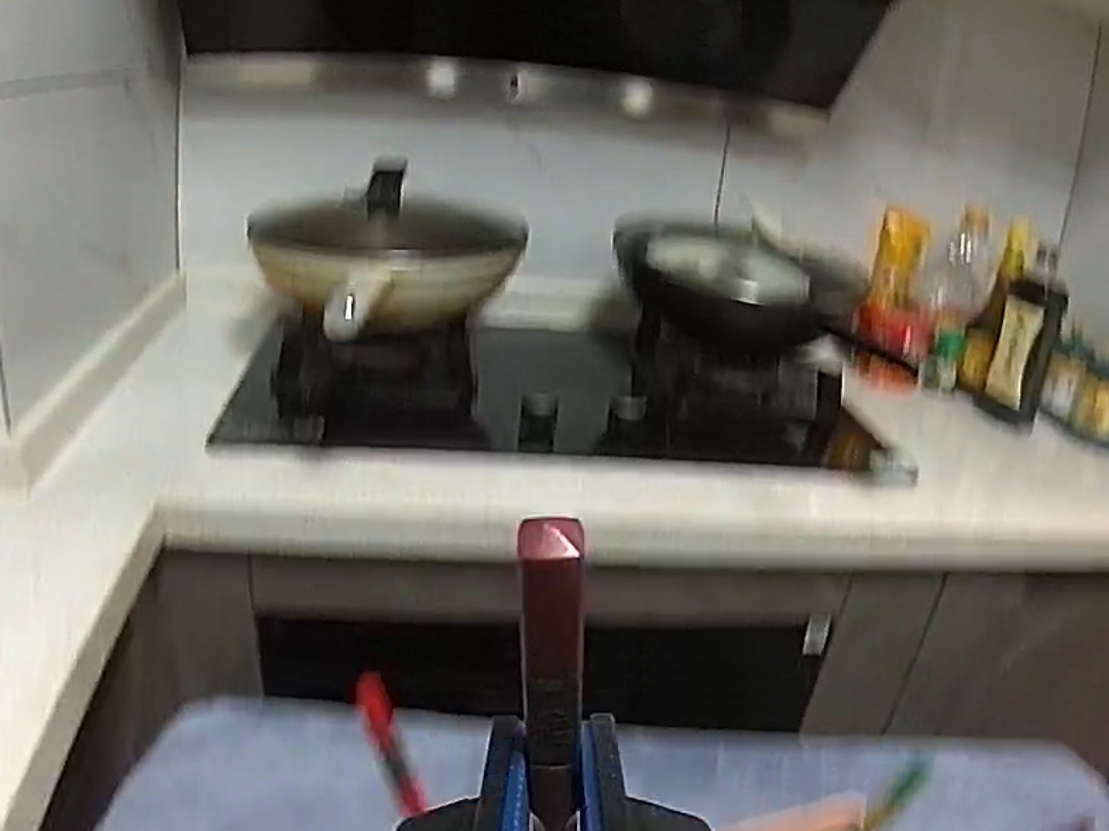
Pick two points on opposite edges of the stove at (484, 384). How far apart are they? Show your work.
Physical span: about 71.5 cm
Opposite edges: (246, 372), (844, 403)
Span in pixels = sqrt((844 - 246)^2 + (403 - 372)^2) = 599 px
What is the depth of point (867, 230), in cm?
127.4
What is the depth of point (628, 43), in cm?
100.5
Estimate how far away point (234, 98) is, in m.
1.069
